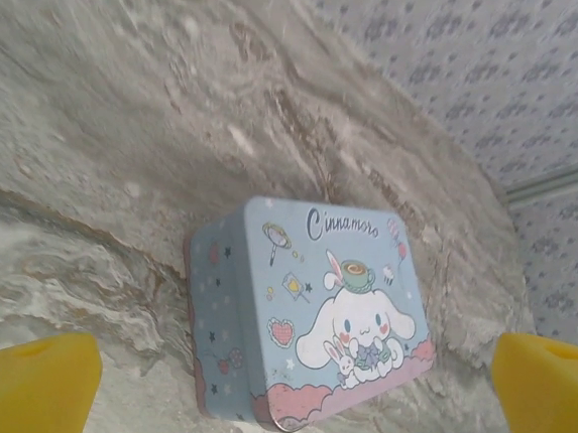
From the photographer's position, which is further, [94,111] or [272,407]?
[94,111]

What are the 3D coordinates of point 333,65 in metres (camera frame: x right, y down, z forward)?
(0.055, -0.189, 0.490)

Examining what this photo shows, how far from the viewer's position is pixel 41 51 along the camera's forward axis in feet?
0.785

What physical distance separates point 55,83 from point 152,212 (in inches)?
3.94

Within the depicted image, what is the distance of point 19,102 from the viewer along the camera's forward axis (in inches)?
8.76

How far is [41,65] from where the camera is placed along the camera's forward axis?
0.237 metres

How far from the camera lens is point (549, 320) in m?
0.761

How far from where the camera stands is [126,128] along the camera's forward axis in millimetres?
267

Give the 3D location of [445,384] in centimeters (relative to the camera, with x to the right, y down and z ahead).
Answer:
(18.1, 19.4, 46.3)

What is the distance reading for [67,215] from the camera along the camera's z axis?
22.4cm

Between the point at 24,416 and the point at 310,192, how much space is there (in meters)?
0.328

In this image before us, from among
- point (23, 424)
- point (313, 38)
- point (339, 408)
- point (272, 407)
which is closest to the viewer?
point (23, 424)

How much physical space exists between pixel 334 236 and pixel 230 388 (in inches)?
4.55

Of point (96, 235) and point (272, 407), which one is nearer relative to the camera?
point (272, 407)

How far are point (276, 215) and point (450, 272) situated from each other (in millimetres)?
402

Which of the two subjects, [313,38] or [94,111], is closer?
[94,111]

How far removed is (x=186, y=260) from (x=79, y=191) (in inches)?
3.12

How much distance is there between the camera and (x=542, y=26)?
1.746 ft

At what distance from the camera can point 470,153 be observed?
30.47 inches

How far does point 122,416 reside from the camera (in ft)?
0.712

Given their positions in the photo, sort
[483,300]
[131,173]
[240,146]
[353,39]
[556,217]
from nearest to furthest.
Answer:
[131,173]
[240,146]
[353,39]
[483,300]
[556,217]

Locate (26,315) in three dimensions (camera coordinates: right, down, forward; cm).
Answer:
(-13.3, 5.0, 19.8)
